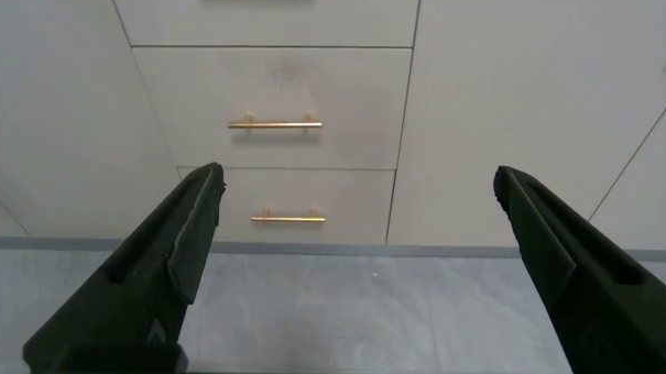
- How far back from the lens is point <630, 121> (cm)? Roughly is fine.
- 58 cm
- How far back from the lens is point <530, 336> (cm)? Roughly is fine.
- 69 cm
- How far back from the lens is point <42, 36> (cm)? Roughly is fine.
- 51 cm
- How far back from the lens is point <318, 241> (cm)? Roughly is fine.
- 84 cm
- How far back from the lens is point <310, 111> (cm)? Roughly is fine.
- 58 cm
- How far back from the lens is point <24, 100> (cm)? Roughly is fine.
- 59 cm
